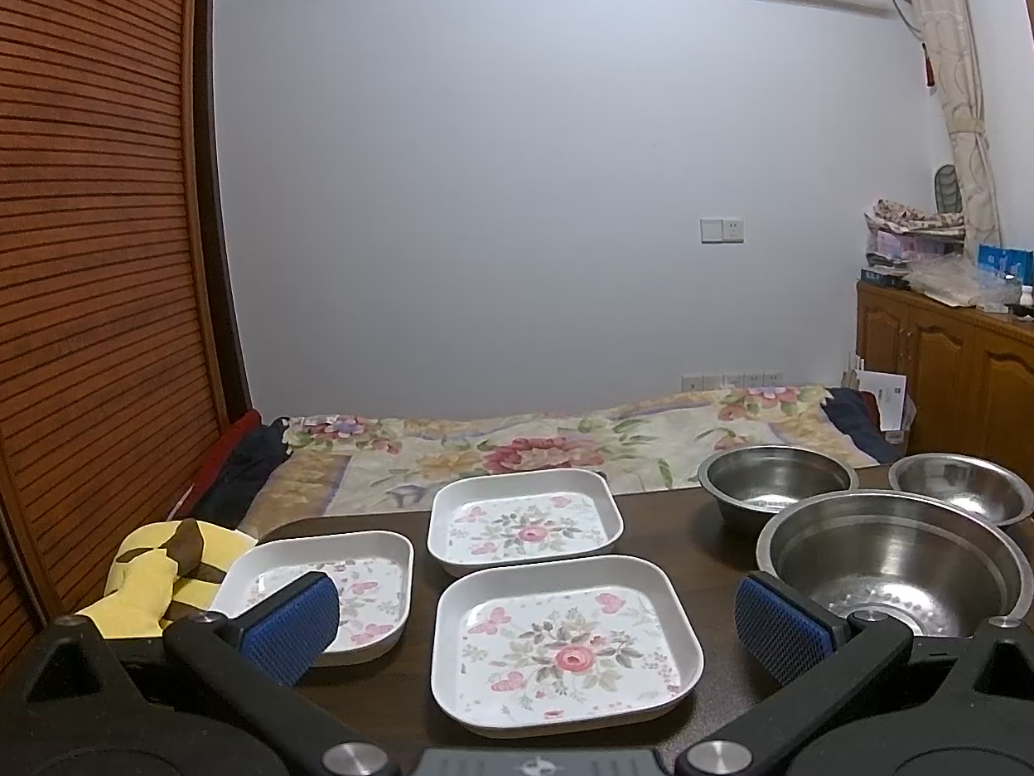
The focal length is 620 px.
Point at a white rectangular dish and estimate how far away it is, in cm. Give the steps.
Pixel: (567, 643)
Edge pixels: (432, 660), (694, 632)
Apparent size = √((694 - 432)² + (660 - 632)²) = 263 px
Actual size ≈ 15.3 cm
Depth = focal length × actual size / apparent size = 620 × 15.3 / 263 = 36.1 cm
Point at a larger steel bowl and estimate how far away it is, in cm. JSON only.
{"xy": [911, 557], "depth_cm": 35.9}
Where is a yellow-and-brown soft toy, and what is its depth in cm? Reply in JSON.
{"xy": [166, 572], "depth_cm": 55.3}
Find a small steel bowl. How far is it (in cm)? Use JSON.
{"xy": [976, 487], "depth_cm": 44.5}
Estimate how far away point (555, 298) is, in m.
2.241
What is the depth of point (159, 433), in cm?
103.3
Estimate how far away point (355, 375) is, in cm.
232.3
